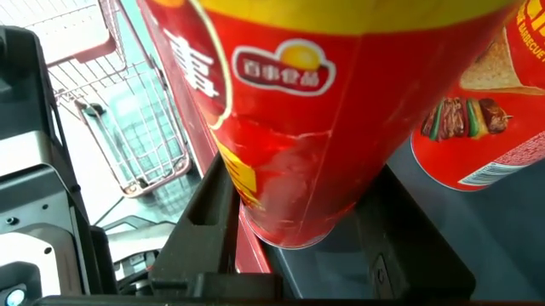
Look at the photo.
**Compare the depth of the surface at column 166, row 144 and the surface at column 143, row 247. Which is farther?**
the surface at column 166, row 144

**As seen in the photo, which lies farther from the camera: the surface at column 29, row 95 or the surface at column 150, row 102?**
the surface at column 150, row 102

**Could you work out the distance between the surface at column 439, row 221 and the surface at column 166, row 144?**
approx. 1077 mm

**Guess how far the surface at column 447, row 127 is from the lens.**
approx. 172 mm

**The surface at column 439, row 221 — depth?**
approx. 189 mm

**How far is the surface at column 447, row 127 located from the surface at column 29, row 95?**
approx. 478 mm

**Need depth of the surface at column 496, row 80 from the camera.**
approx. 135 mm

